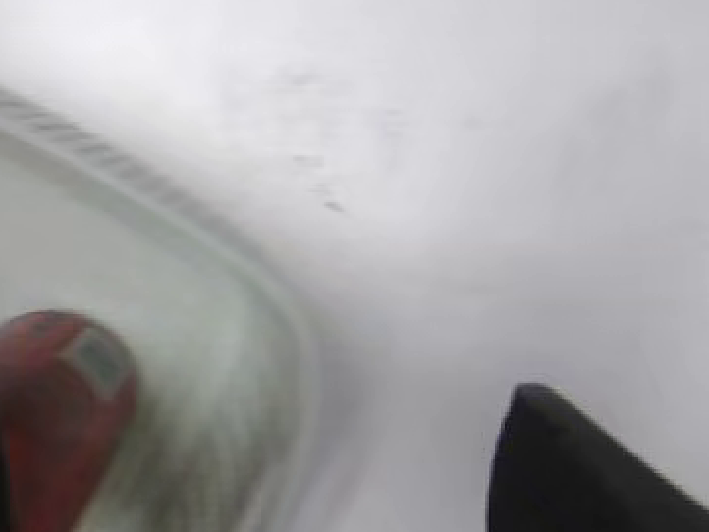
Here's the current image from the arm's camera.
Find the distance between point (535, 375) and the camera. (in centimetres)

approximately 32.9 centimeters

Distance of point (236, 456) from the lens (centimetres)?

approximately 32.7 centimeters

Is distance camera to point (450, 189) smaller than 60 centimeters?

yes

So how far away from us is point (670, 389) in this picture (centimetres)?

approximately 33.0 centimeters

What's the z-distance of point (154, 513) from the camera (centimetres)?

approximately 32.8 centimeters

